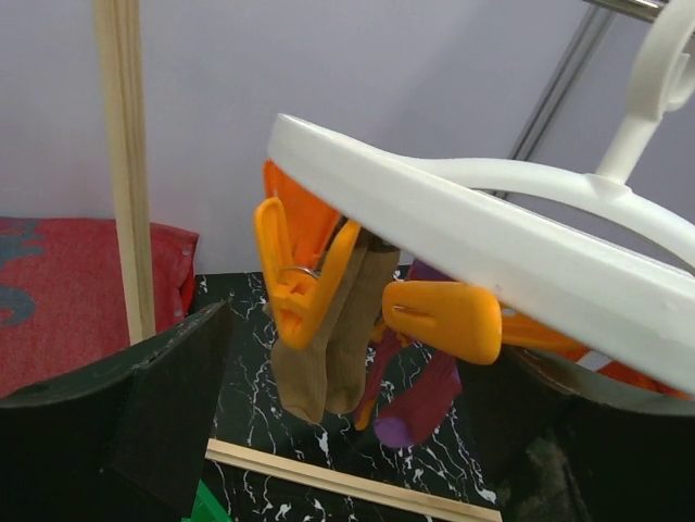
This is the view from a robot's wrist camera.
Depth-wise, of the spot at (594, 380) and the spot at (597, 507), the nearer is the spot at (597, 507).
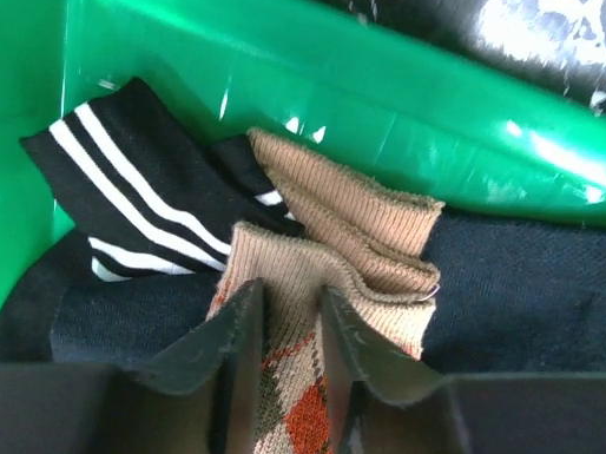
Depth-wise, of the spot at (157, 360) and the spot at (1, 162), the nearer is the spot at (157, 360).
